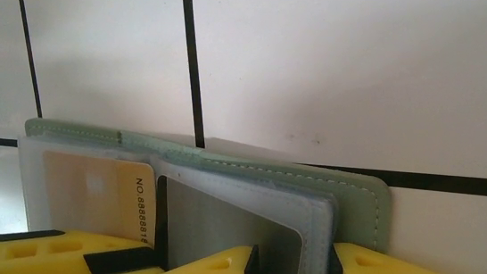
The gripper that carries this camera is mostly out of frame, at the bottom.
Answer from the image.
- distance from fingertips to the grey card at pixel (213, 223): 1.2 in
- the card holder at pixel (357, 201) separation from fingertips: 0.9 in
